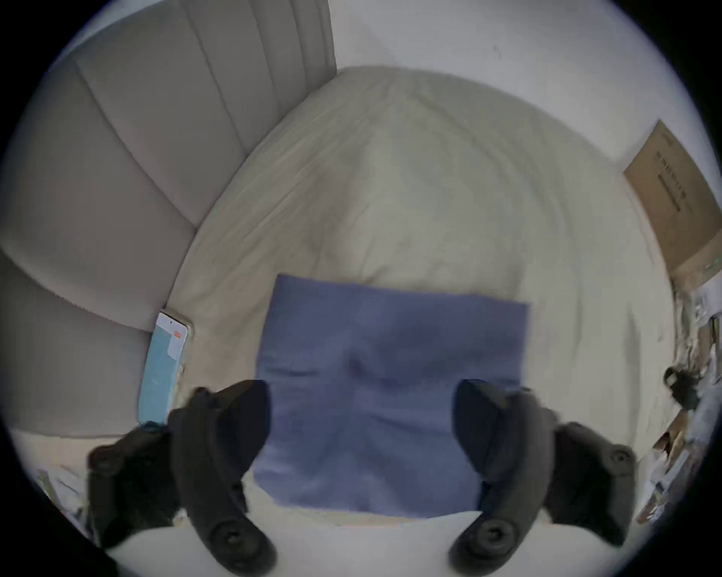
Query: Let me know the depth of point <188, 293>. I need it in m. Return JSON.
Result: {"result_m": 0.216}
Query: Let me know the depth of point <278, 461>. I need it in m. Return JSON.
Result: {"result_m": 0.157}
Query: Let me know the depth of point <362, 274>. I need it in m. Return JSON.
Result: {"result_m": 0.215}
